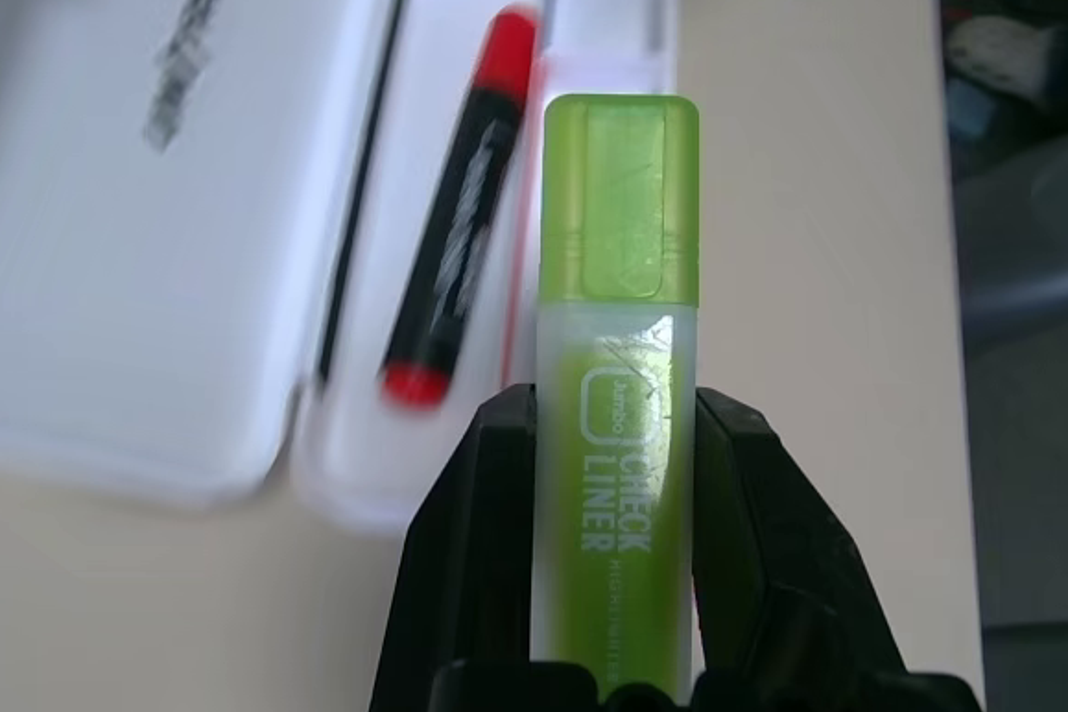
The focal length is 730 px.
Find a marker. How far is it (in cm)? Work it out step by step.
Position in the image: (441, 288)
Endpoints: (433, 197), (492, 214)
Size in the image = sqrt((492 - 433)**2 + (214 - 197)**2) = 61 px
Physical size ~ 1.6 cm
Depth = focal length * physical size / size in the image = 730 * 1.6 / 61 = 19.1 cm
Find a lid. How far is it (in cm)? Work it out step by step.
Position in the image: (622, 152)
Endpoints: (619, 96), (619, 301)
Size in the image = 301 - 96 = 205 px
Physical size ~ 3.3 cm
Depth = focal length * physical size / size in the image = 730 * 3.3 / 205 = 11.8 cm
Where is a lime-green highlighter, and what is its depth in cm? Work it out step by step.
Position in the image: (618, 275)
Endpoints: (537, 395), (692, 398)
Size in the image = sqrt((692 - 537)**2 + (398 - 395)**2) = 155 px
Physical size ~ 2.3 cm
Depth = focal length * physical size / size in the image = 730 * 2.3 / 155 = 10.8 cm
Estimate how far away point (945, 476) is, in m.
0.180
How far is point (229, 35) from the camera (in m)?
0.178
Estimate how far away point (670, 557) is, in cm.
10.5
